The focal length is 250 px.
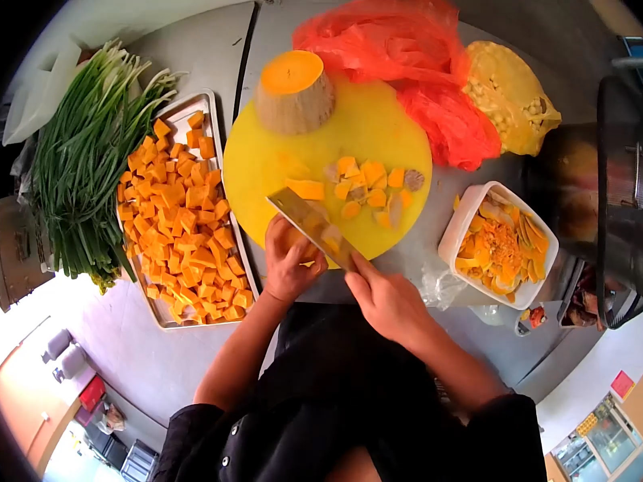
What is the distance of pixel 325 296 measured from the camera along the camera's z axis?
56.7 centimetres

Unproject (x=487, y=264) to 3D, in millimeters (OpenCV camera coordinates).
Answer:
(340, 45, 425)

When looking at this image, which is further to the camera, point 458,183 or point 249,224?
point 458,183

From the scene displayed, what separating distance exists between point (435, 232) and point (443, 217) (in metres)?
0.044

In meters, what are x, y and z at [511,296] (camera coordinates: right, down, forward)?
(0.498, 0.140, 0.501)

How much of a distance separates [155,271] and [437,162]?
0.707 meters

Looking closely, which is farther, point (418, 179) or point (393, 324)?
point (418, 179)

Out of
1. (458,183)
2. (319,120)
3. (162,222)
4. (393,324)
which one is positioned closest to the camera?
(393,324)

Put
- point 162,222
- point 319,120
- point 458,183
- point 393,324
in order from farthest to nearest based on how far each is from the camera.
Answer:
point 458,183 → point 162,222 → point 319,120 → point 393,324

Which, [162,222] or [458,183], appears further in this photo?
[458,183]

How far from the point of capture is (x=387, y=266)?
550 millimetres

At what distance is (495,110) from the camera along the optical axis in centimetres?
37.9

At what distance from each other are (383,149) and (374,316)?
1.027 feet

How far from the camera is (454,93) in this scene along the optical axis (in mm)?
371

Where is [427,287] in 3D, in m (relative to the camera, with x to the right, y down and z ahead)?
(0.246, 0.107, 0.532)

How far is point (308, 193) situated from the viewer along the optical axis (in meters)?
0.469

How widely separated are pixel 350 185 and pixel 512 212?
1.227 ft

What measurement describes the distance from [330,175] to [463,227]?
27.6 centimetres

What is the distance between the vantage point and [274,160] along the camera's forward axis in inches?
17.96

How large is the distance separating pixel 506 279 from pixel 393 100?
0.452 meters

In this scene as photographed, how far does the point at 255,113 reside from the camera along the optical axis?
1.378ft

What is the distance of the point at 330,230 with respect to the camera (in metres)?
0.384

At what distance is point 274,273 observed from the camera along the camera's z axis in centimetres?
39.2
